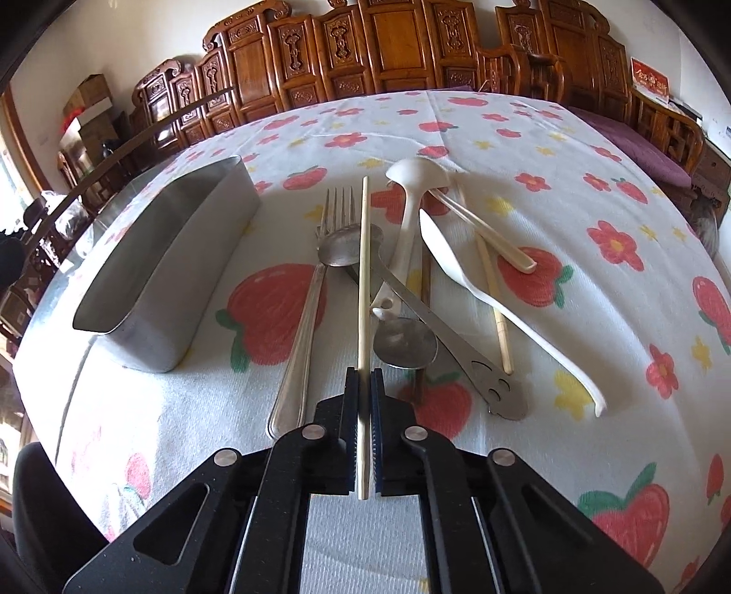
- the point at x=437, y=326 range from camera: 14 cm
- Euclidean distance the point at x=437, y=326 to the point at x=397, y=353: 3 cm
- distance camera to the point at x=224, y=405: 14 cm
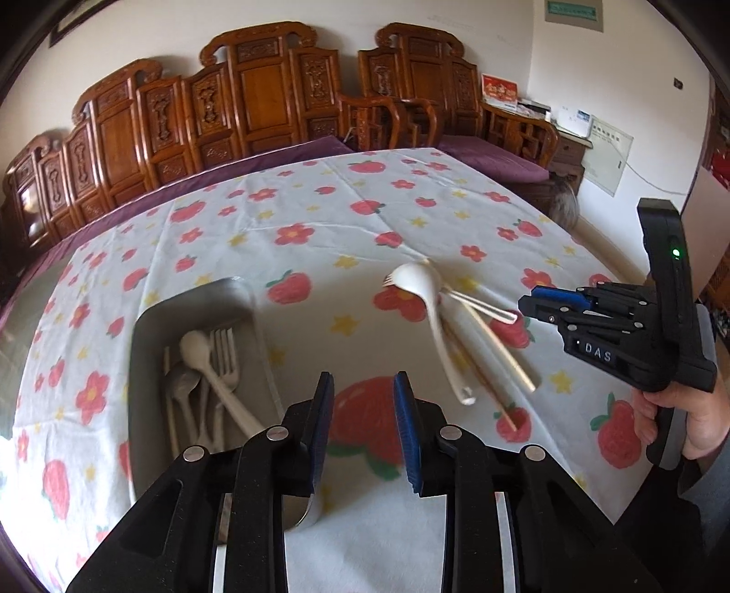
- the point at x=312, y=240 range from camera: 36 cm
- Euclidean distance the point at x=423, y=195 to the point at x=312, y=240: 22 cm
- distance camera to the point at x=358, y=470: 18 cm
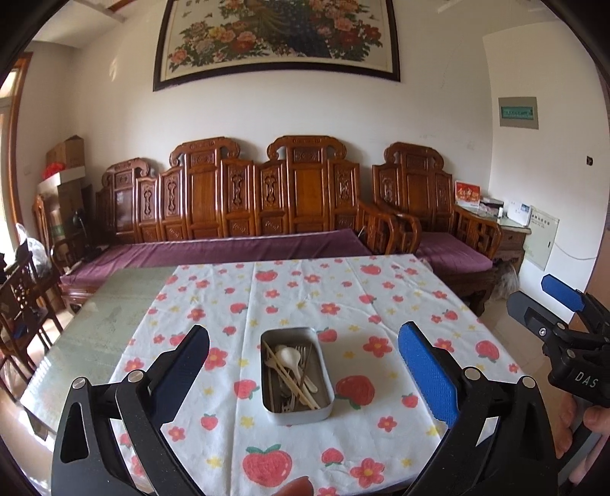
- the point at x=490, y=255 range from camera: 116 cm
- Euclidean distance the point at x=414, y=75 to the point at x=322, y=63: 72 cm
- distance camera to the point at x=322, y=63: 117 cm
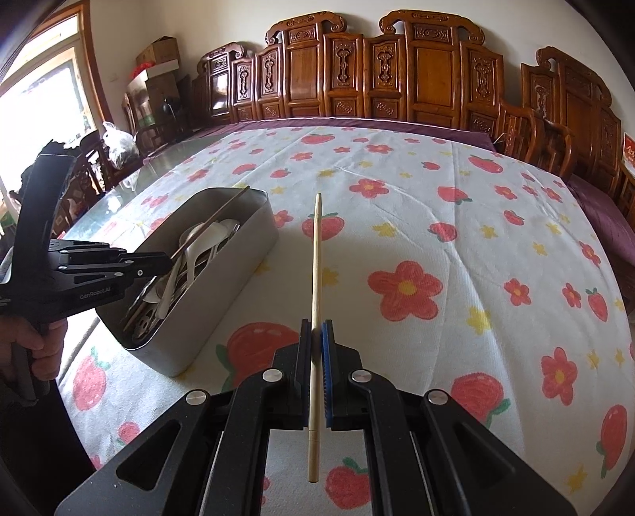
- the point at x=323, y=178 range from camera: 37 cm
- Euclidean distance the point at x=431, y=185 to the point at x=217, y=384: 37 cm
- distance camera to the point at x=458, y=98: 78 cm
